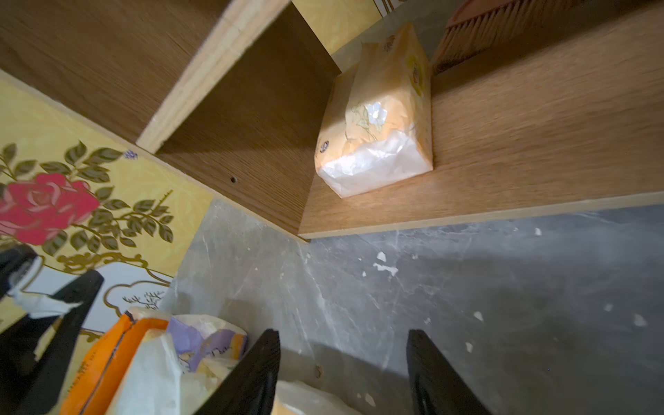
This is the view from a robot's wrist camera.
The gap from the gripper tips to the tan tissue pack at pixel [377, 126] is around 12.7 centimetres.
